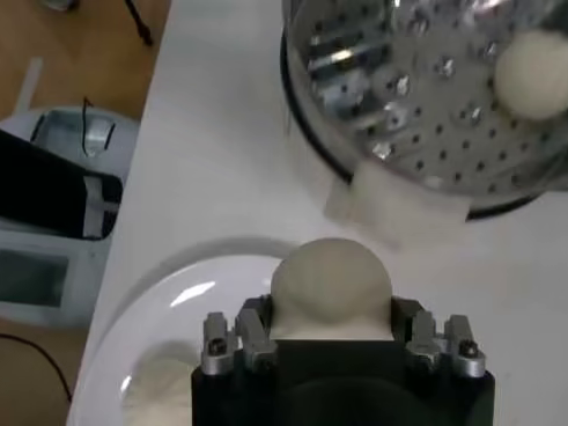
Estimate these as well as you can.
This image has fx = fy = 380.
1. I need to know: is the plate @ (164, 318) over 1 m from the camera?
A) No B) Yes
A)
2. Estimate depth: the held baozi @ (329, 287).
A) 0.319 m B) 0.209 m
B)
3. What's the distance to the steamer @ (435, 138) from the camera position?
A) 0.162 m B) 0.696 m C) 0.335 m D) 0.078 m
C)
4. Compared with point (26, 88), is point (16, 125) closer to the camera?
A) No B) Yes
B)
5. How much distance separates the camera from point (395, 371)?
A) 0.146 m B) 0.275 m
A)
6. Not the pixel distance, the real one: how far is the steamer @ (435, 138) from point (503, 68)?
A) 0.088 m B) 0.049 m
A)
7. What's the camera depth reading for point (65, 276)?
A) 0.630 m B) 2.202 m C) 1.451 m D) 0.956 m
D)
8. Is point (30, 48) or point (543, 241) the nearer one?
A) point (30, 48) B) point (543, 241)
B)
